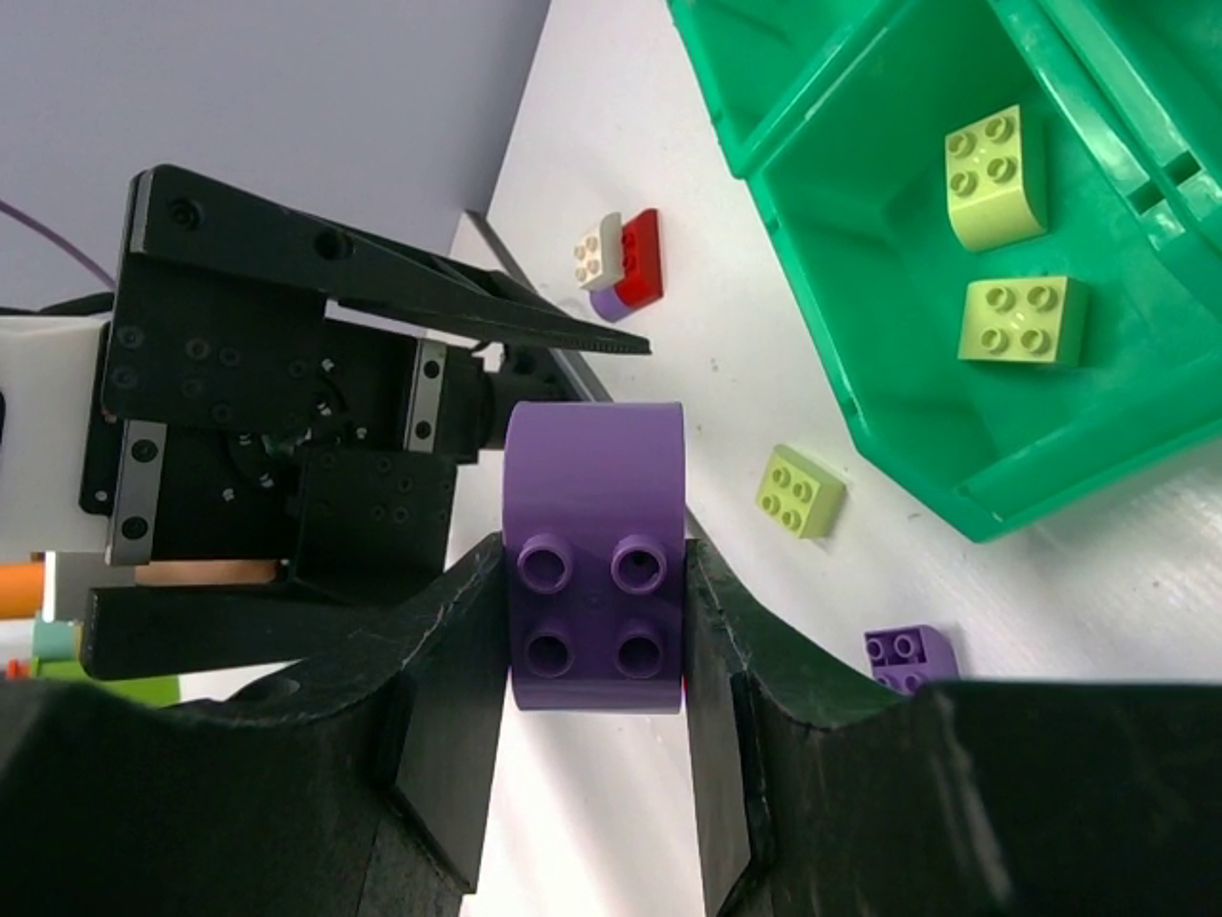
Pushing the purple lego near (596, 545) to the purple brick near (604, 300) moves it, in depth from the camera, farther
Horizontal move in the image needed to bring the purple lego near (596, 545) to the yellow-green brick near (799, 495): right.
The yellow-green brick near (799, 495) is the target; the vertical direction the purple brick near (604, 300) needs to travel in the image is down.
If the robot picked up the purple brick near (604, 300), it would carry it to the yellow-green brick near (799, 495) by moving it to the right in the frame.
The horizontal direction the purple brick near (604, 300) must move in the image to reach the green tray near (881, 243) is right.
